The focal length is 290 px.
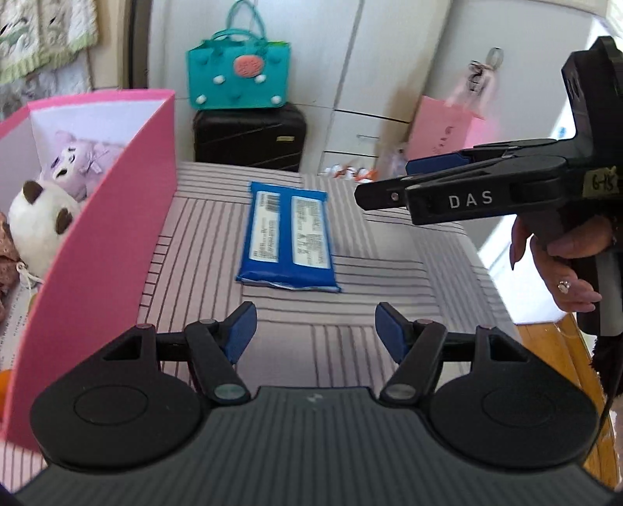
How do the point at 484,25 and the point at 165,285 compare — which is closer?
the point at 165,285

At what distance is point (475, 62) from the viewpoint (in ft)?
2.140

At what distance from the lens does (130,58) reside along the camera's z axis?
55.3cm

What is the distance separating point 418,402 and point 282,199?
257mm

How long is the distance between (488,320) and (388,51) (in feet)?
3.310

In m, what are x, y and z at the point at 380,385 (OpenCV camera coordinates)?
(0.049, 0.106, 0.189)

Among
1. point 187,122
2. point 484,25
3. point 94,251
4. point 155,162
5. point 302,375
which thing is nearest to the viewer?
point 94,251

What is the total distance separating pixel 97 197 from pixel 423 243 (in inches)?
12.34

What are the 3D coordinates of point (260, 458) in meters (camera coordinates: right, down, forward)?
(-0.010, 0.039, 0.041)

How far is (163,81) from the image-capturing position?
80.4 cm

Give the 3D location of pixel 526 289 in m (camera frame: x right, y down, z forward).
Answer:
(0.826, 0.189, 0.895)

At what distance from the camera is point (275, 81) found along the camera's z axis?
2.486 feet

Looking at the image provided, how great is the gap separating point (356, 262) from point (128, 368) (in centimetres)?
23.2

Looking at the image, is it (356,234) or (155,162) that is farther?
(356,234)

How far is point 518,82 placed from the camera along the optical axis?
1.833 ft

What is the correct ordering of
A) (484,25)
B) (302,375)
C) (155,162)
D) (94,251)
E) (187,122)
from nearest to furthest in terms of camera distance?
(94,251)
(302,375)
(155,162)
(484,25)
(187,122)

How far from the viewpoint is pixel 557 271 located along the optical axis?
127 mm

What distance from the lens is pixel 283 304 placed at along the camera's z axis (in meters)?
0.224

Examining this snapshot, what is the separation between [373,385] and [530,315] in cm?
134.3

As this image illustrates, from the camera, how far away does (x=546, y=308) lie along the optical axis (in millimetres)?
1035

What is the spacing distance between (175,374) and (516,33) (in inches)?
40.63

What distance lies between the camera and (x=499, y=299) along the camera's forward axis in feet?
0.924

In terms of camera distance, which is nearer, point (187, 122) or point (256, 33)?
point (256, 33)
